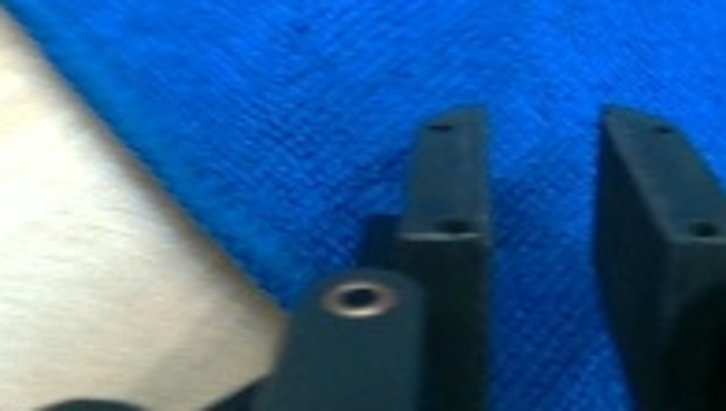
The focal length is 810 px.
Need the closer of the surface at [546, 394] and the surface at [550, 72] to the camera. The surface at [546, 394]
farther from camera: the surface at [201, 186] or the surface at [683, 394]? The surface at [201, 186]
Camera distance of the surface at [627, 231]? Approximately 8 cm
The surface at [283, 64] closer than 20 cm to the lens? Yes
Any idea how far the surface at [35, 12] is from the surface at [546, 394]? Approximately 8 cm
So how far is the surface at [201, 186] from the surface at [627, 231]? Approximately 5 cm
